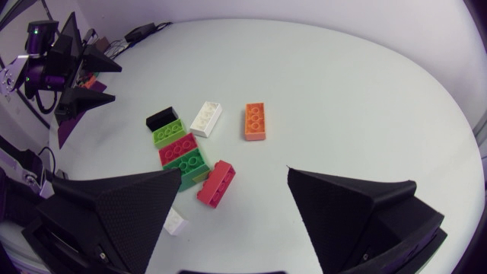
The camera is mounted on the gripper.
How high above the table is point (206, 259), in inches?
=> 0.0 in.
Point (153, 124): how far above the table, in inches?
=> 0.9 in.
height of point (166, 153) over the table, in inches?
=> 1.6 in.
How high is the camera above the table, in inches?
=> 9.4 in.
